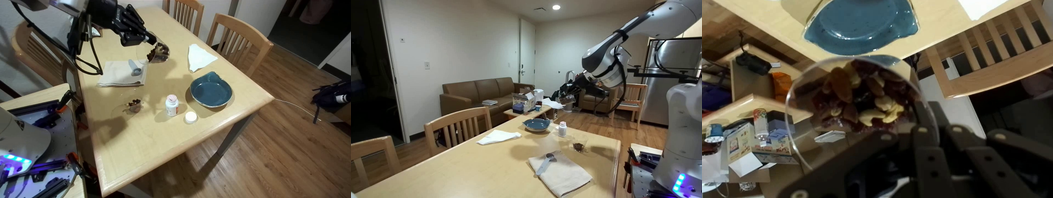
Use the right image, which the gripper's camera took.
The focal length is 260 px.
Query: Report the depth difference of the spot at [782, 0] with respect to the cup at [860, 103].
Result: roughly 0.23 metres
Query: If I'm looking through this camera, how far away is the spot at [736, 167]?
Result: roughly 1.42 metres
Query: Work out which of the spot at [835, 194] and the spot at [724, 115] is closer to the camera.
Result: the spot at [835, 194]
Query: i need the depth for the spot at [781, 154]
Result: roughly 1.54 metres
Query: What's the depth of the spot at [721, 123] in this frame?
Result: roughly 1.38 metres
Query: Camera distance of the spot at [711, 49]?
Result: roughly 1.56 metres
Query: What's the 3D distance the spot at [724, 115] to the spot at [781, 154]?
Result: roughly 0.39 metres
